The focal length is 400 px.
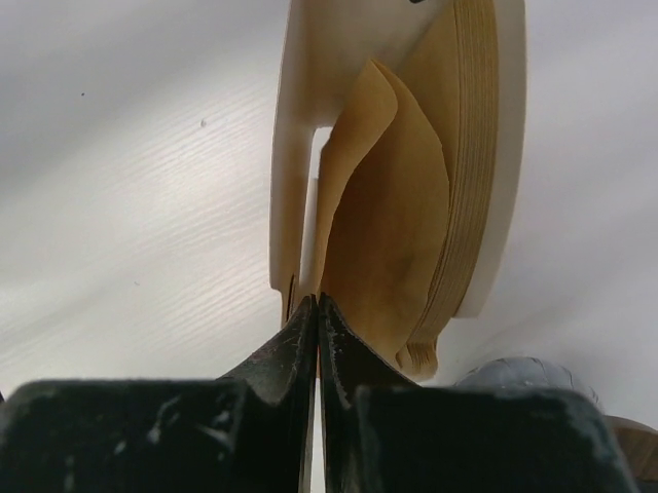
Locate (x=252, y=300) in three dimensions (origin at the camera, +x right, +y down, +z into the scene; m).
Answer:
(-0.051, 0.034, 0.272)

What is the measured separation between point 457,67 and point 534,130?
0.585 ft

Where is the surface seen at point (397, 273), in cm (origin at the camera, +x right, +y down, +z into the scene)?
(2.5, 0.9, 14.8)

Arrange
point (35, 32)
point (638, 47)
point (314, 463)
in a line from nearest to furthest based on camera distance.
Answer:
point (314, 463) → point (638, 47) → point (35, 32)

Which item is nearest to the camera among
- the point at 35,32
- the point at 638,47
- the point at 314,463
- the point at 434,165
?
the point at 314,463

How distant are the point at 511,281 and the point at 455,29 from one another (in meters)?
0.191

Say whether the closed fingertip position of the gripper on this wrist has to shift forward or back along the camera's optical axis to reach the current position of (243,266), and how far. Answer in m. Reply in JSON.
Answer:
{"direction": "forward", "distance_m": 0.123}

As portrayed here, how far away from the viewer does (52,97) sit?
10.99 inches

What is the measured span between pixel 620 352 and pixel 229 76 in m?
0.315

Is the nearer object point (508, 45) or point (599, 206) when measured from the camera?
point (508, 45)

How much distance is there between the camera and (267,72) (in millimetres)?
270

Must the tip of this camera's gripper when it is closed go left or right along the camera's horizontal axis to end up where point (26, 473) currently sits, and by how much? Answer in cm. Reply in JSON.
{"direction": "left", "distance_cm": 1.9}

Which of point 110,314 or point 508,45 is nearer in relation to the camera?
point 508,45

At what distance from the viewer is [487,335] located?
0.860 ft

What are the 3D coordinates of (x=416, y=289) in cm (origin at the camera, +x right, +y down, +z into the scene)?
(3.0, 1.4, 14.0)

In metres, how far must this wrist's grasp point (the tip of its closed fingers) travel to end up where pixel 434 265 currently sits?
0.045

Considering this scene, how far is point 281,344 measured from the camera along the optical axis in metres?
0.096

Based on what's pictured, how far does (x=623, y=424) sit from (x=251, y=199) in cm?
22.9

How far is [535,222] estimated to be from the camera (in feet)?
0.852

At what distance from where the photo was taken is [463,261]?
0.413ft

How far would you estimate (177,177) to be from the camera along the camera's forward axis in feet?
0.900

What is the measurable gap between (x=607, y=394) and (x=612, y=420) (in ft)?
0.376

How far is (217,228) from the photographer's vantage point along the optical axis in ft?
0.895

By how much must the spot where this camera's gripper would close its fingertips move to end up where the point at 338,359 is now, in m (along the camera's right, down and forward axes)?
(0.006, 0.004, -0.062)

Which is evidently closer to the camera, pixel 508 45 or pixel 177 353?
pixel 508 45

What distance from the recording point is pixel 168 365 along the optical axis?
275 millimetres
